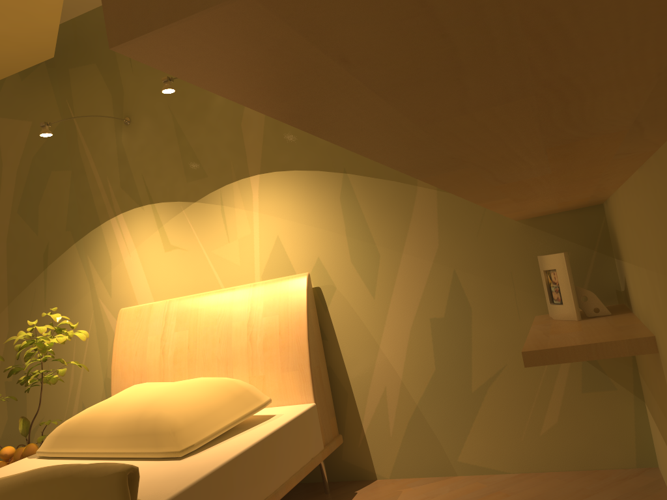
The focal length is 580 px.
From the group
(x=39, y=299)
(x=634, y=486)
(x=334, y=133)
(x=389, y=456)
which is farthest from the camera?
(x=39, y=299)

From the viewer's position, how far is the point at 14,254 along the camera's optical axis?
3.13m

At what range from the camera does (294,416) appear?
6.80 feet

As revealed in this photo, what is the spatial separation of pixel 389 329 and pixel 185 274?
1.02 meters

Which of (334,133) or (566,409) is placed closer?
(334,133)

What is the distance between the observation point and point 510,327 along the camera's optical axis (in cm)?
218

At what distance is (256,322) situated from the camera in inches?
95.5

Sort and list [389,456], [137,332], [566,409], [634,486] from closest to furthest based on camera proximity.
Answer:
[634,486] → [566,409] → [389,456] → [137,332]

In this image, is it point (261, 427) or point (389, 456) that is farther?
point (389, 456)

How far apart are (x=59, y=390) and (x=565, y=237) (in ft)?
8.47

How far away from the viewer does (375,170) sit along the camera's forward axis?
2.37 metres

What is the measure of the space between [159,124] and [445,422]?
1871 mm

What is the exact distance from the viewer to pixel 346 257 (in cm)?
242

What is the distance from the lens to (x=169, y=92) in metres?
2.15

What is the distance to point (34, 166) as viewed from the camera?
307 centimetres

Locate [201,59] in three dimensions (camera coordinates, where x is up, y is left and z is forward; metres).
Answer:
(0.08, 0.06, 0.25)

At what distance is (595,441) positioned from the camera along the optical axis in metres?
2.07

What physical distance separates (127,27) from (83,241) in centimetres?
297

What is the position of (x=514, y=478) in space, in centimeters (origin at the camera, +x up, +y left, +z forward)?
(-84, -67, 214)

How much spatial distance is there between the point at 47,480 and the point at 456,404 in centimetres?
146

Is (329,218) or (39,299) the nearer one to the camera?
(329,218)

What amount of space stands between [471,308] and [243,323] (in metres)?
0.94

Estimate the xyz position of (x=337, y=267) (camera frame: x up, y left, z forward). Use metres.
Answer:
(-0.07, -0.02, 2.43)
